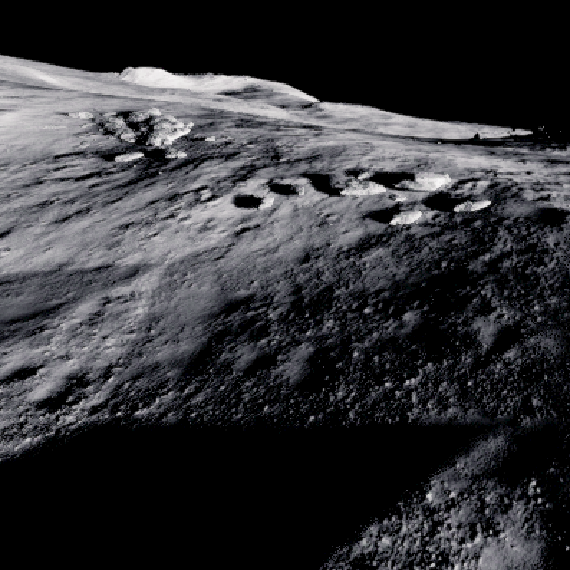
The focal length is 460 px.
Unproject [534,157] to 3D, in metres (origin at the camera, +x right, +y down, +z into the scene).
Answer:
(15.94, -8.27, 29.04)

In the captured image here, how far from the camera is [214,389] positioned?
7.84m

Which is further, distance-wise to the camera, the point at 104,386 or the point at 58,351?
the point at 58,351

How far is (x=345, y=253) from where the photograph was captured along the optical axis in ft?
37.4

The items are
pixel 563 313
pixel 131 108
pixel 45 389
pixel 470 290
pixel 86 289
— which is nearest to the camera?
pixel 45 389

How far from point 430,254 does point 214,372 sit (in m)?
5.85

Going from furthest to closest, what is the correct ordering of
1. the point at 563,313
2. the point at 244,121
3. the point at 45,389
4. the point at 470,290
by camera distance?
the point at 244,121 > the point at 470,290 > the point at 563,313 > the point at 45,389

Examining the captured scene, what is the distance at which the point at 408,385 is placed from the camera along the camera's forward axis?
749 cm

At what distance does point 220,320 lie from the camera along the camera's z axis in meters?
9.46

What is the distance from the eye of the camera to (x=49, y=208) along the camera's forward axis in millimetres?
14326

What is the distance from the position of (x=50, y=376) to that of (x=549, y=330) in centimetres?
873

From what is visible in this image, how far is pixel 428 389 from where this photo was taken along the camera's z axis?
7373 mm

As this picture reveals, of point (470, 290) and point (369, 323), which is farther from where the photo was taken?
point (470, 290)

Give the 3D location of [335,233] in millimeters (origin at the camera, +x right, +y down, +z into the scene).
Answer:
(1340, -1436, 12301)

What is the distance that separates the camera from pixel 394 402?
7223 millimetres

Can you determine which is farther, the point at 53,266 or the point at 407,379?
the point at 53,266

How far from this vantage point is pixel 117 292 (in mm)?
10486

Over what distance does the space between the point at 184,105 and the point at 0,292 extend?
21.1 metres

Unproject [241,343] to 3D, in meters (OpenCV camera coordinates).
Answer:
(-0.82, 1.06, 8.79)

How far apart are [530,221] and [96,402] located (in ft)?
36.2

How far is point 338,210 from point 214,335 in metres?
6.12

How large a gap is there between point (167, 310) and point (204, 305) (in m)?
0.80

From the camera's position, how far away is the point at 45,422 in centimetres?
738
